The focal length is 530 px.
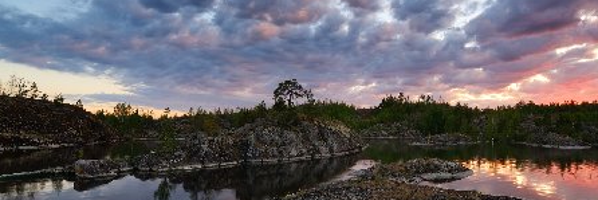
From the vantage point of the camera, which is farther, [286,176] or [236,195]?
[286,176]

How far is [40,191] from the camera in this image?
210 ft

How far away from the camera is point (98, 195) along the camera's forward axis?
61646 millimetres

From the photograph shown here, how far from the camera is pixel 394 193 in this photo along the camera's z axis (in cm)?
4280

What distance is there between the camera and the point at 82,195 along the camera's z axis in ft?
201

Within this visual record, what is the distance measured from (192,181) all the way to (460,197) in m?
40.5

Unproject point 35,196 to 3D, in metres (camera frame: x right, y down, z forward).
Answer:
(-28.48, 10.45, 60.09)

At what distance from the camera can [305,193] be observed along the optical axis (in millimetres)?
44684

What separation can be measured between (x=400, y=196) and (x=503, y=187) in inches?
1058

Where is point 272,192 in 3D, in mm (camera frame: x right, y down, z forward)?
(-2980, 10781, 62629)

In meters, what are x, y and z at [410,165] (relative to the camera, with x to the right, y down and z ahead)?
(16.18, 9.48, 75.98)

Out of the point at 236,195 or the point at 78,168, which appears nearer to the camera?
the point at 236,195

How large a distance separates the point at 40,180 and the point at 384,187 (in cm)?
4968

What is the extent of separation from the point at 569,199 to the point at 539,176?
67.6 feet

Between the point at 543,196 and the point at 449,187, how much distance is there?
1095cm

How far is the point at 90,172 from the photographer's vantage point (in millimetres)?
78527

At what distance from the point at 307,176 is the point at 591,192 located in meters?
37.4

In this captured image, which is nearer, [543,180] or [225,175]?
[543,180]

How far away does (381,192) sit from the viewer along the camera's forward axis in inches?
1701

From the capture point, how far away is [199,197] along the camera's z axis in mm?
59507

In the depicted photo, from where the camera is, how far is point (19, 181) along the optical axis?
7111 cm
